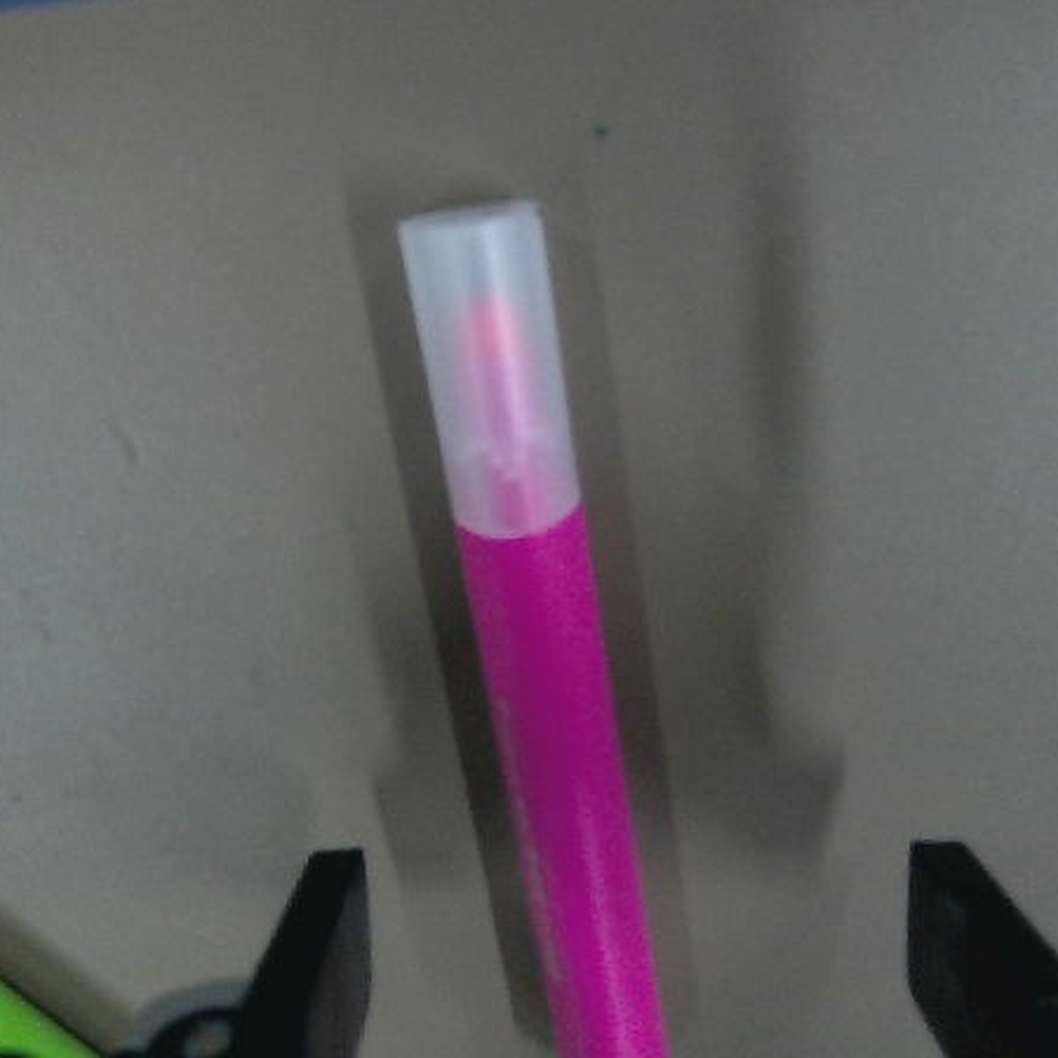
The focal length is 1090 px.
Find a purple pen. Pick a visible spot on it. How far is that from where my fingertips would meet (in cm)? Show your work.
Where the fingertips would meet: at (635, 895), depth ≈ 16.0 cm
Purple pen: at (478, 259), depth ≈ 11.7 cm
Forward = object depth − fingertip depth = 11.7 − 16.0 = -4.3 cm
Right of the fingertips ≈ -2.0 cm
Down from the fingertips ≈ -8.4 cm
Straight-line distance = √(forward² + right² + down²) = √((-4.3)² + (-2.0)² + (-8.4)²) = 9.6 cm
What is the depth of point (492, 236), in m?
0.117
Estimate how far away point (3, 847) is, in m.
0.150
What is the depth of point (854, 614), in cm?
14.4
